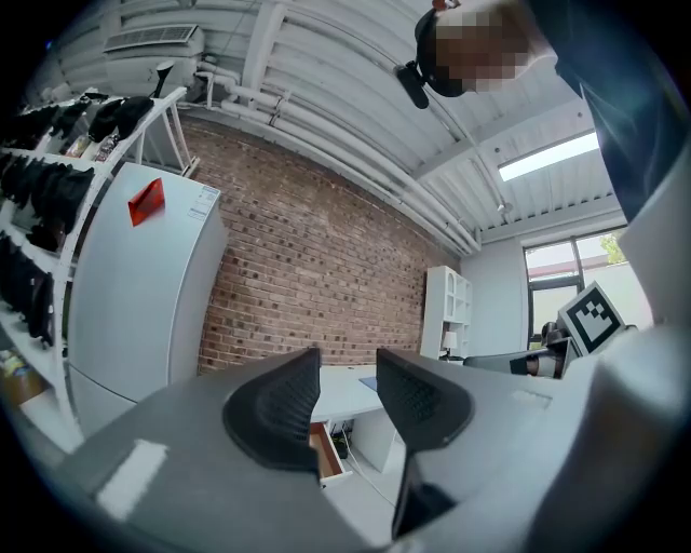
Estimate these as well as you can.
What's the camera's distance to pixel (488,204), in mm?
1822 millimeters.

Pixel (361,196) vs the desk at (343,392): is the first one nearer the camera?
No.

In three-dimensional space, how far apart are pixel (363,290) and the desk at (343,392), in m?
0.871 meters.

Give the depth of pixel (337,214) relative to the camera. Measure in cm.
142.7 centimeters.

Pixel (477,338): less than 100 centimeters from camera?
No.

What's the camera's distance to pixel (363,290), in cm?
146.6 centimeters.

